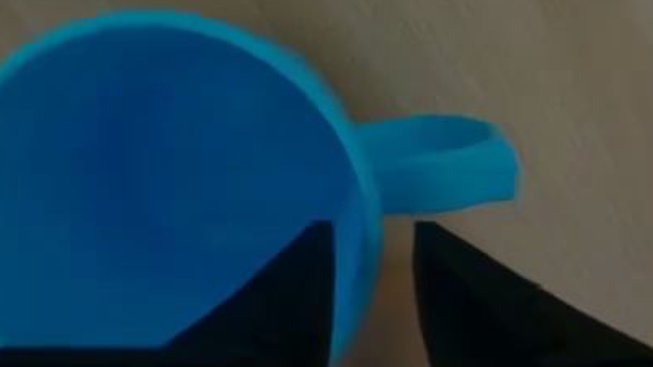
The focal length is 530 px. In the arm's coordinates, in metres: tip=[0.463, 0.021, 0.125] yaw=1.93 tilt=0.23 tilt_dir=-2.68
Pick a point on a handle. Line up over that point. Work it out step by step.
Handle: pixel (438, 163)
Going straight down, the gripper lands at: (383, 250)
Error right in the picture ≈ 0.011 m
Error up in the picture ≈ 0.018 m
Picture right, in the arm's axes = (cos(yaw), sin(yaw)) = (cos(1.93), sin(1.93)) = (-0.352, 0.936)
Picture up, in the arm's axes = (-sin(yaw), cos(yaw)) = (-0.936, -0.352)
Move = error right * picture right + error up * picture up = 0.011 * (-0.352, 0.936) + 0.018 * (-0.936, -0.352) = (-0.021, 0.004) m
Goal = tip + move = (0.463, 0.021) + (-0.021, 0.004) = (0.442, 0.025) m
Length of the move = sqrt((-0.021)^2 + 0.004^2) = 0.021 m
Lined up already (within 0.02 m)? 0.021 >= 0.02, so no
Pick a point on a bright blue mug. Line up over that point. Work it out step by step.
Bright blue mug: pixel (151, 180)
Going straight down, the gripper lands at: (383, 250)
Error right in the picture ≈ -0.059 m
Error up in the picture ≈ 0.010 m
Picture right, in the arm's axes = (cos(yaw), sin(yaw)) = (cos(1.93), sin(1.93)) = (-0.352, 0.936)
Picture up, in the arm's axes = (-sin(yaw), cos(yaw)) = (-0.936, -0.352)
Move = error right * picture right + error up * picture up = -0.059 * (-0.352, 0.936) + 0.010 * (-0.936, -0.352) = (0.011, -0.059) m
Goal = tip + move = (0.463, 0.021) + (0.011, -0.059) = (0.474, -0.038) m
Length of the move = sqrt(0.011^2 + (-0.059)^2) = 0.060 m
Lined up already (within 0.02 m)? 0.060 >= 0.02, so no
